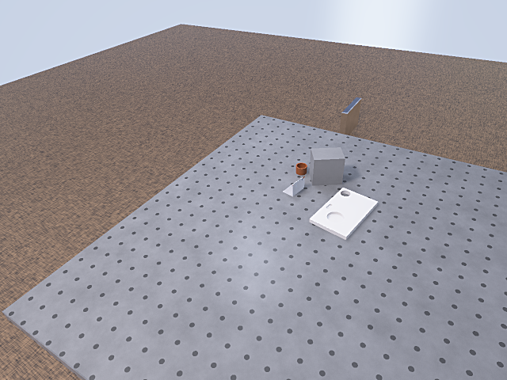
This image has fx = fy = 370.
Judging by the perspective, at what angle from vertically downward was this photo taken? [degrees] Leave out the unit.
53

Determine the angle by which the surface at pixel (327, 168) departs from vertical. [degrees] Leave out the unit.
0

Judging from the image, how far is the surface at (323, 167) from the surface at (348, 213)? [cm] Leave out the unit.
14.3

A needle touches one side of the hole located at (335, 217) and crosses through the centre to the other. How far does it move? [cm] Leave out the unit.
3.9

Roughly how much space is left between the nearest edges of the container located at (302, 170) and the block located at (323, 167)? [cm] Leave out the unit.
0.7

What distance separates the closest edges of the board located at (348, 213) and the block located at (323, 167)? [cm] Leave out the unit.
2.6

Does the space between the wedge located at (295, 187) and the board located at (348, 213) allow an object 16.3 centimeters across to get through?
no

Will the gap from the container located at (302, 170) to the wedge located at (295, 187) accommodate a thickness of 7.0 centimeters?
no

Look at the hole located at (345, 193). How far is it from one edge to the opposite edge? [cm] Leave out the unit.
2.5

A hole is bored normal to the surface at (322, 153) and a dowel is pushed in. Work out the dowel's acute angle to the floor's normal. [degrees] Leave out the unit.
0

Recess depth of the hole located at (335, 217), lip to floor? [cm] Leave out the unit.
0.8

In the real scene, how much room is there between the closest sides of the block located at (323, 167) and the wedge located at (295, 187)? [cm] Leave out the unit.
2.4

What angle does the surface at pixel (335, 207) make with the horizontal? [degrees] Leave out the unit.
1

